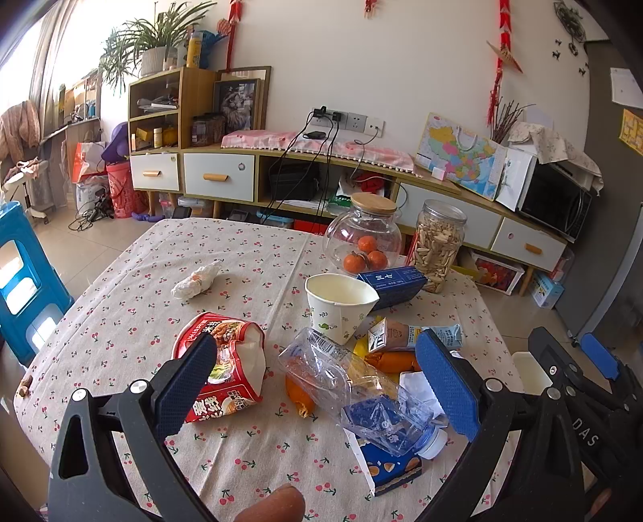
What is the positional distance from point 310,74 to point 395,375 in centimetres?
120.5

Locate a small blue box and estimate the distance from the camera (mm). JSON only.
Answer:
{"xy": [390, 468], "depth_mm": 168}

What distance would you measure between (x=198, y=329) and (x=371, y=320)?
9.45 inches

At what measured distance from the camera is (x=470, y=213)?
83.6 centimetres

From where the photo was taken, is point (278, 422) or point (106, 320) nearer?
point (278, 422)

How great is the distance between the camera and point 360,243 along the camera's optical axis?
418mm

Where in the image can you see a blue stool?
(24, 277)

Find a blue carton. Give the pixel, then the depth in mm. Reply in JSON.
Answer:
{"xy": [392, 281], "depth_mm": 349}

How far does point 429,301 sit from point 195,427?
401 mm

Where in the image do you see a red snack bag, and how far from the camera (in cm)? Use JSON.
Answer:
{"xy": [225, 374], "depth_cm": 20.4}

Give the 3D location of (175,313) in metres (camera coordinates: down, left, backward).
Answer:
(0.069, 0.203, -0.310)

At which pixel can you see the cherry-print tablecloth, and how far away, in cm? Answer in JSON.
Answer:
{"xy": [133, 297], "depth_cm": 31.7}

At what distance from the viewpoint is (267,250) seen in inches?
18.35

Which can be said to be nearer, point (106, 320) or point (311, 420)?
point (311, 420)

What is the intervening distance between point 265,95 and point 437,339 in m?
1.268

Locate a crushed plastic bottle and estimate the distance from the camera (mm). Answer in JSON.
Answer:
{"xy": [362, 394], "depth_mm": 207}

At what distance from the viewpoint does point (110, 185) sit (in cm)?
105.8

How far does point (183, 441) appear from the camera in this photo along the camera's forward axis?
0.173 metres

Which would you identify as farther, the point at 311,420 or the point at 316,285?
the point at 316,285

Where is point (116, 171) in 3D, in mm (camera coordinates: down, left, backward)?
(-555, 1178, -1021)

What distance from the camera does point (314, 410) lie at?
235mm

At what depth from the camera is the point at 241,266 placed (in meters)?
0.419

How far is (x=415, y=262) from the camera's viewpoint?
419mm
